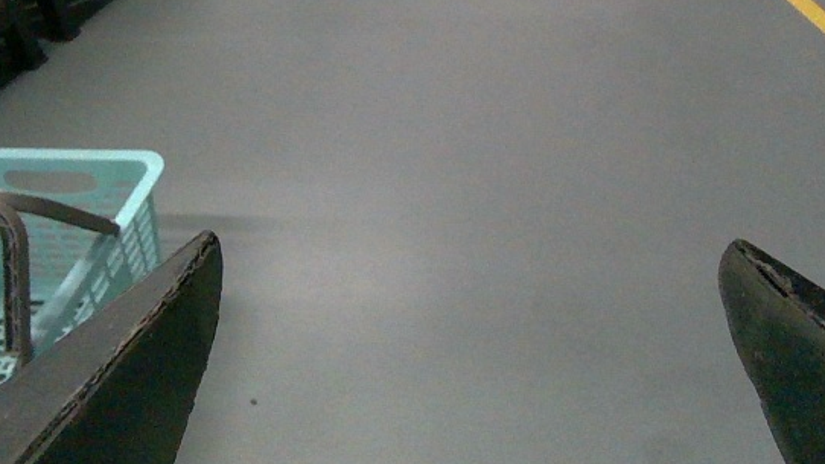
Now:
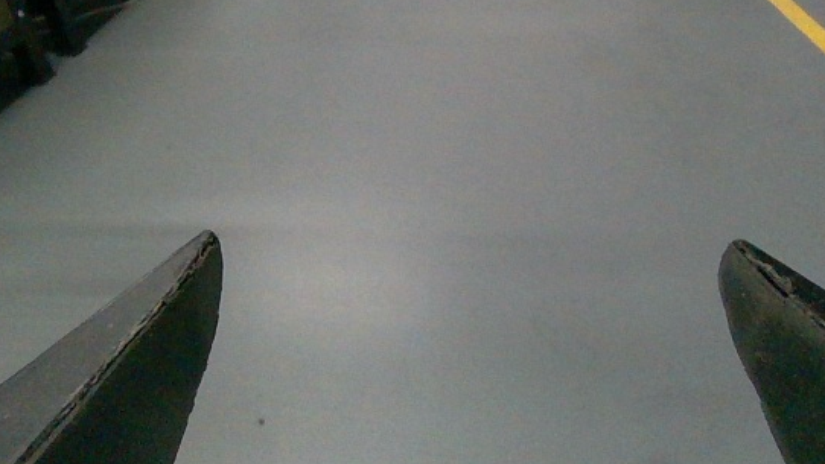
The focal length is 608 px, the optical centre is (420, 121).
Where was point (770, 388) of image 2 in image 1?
on the gripper
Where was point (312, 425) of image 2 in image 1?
[310, 409]
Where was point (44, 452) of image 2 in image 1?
on the gripper
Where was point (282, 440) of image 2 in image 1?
[279, 424]
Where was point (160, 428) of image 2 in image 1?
on the gripper
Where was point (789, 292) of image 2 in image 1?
on the gripper
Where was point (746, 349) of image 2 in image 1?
on the gripper
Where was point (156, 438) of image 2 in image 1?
on the gripper
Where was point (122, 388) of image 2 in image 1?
on the gripper
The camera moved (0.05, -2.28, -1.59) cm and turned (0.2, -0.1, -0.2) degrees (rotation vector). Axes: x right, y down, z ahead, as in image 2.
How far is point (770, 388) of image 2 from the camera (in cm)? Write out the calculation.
Match in image 1: it moves with the camera, so can't triangulate
Estimated depth ≈ 8.6 cm
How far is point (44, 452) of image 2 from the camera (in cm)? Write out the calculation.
Match in image 1: it moves with the camera, so can't triangulate
Estimated depth ≈ 6.0 cm
